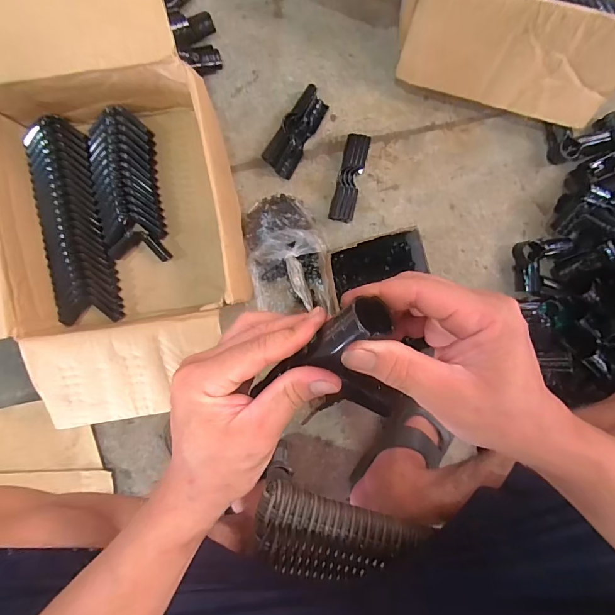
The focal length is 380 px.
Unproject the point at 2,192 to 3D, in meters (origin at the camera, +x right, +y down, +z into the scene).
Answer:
(-0.416, -0.156, 0.522)

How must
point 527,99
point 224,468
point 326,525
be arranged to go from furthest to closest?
point 527,99 → point 326,525 → point 224,468

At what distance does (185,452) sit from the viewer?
23.3 centimetres

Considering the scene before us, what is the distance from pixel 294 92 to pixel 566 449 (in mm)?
616

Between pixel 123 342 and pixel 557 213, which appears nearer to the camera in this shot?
pixel 123 342

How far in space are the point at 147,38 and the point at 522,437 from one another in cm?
58.3

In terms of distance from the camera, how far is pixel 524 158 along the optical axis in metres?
0.64

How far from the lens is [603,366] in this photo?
1.955 feet

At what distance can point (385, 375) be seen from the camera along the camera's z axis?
8.61 inches

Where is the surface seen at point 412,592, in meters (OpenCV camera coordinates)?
(0.092, 0.251, 0.338)

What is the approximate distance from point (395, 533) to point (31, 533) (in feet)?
1.22

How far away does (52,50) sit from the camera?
476 mm

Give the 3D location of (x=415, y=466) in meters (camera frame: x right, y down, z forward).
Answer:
(0.154, 0.227, 0.544)

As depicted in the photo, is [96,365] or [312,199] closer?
[96,365]

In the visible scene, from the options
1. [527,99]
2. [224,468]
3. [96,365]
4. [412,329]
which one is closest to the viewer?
[224,468]

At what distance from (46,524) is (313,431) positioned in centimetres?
40.5

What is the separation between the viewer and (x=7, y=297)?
1.626 ft

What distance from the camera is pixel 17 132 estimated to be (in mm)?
574

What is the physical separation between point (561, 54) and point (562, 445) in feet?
1.89

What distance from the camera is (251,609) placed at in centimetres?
35.0

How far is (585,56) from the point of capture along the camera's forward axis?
0.53 m

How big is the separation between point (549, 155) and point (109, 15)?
2.193 feet

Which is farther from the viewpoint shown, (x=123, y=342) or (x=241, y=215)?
(x=241, y=215)
